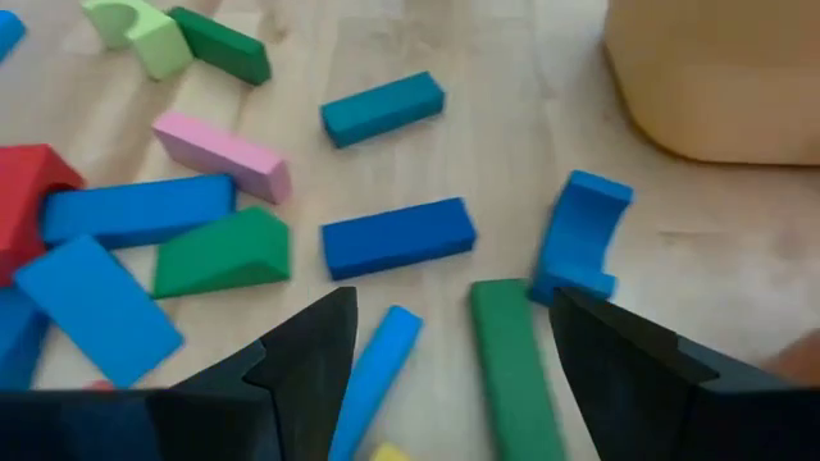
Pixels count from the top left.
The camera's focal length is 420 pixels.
Q: To push the blue arch seen at <583, 237> toward the gripper, which side of it should your hand go on, left or right, as seen from the camera?
[1] right [2] left
A: [1]
Q: If the robot exchanged the positions of the light-blue bar seen at <373, 377> and the green bar seen at <514, 352>, would the green bar seen at <514, 352> appear on the right or left of the light-blue bar seen at <373, 377>?
[1] left [2] right
A: [1]
Q: To push the light-blue bar seen at <373, 377> away from the blue arch seen at <583, 237>, should I put my hand on the left or right side of the light-blue bar seen at <373, 377>, as seen from the camera?
[1] right [2] left
A: [1]
